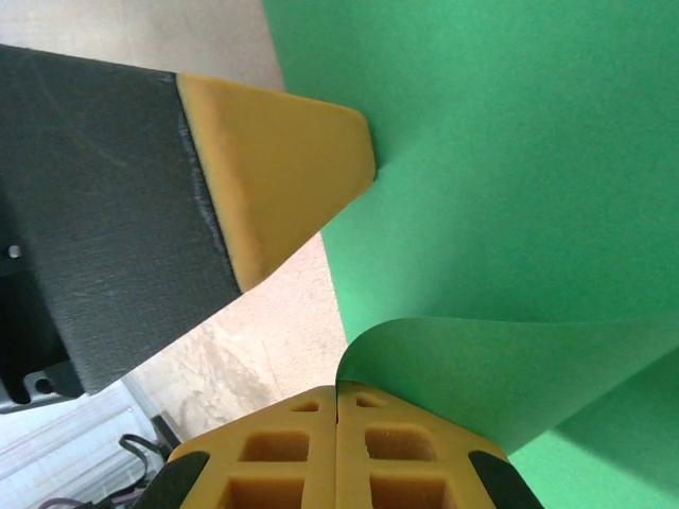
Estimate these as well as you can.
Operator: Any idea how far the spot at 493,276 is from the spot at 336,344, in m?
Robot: 0.065
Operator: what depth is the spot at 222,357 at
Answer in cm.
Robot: 22.6
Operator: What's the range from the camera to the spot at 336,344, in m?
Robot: 0.133
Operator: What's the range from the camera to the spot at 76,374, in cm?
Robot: 7.8
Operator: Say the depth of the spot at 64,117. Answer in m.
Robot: 0.061
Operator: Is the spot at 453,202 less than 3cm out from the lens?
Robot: nope
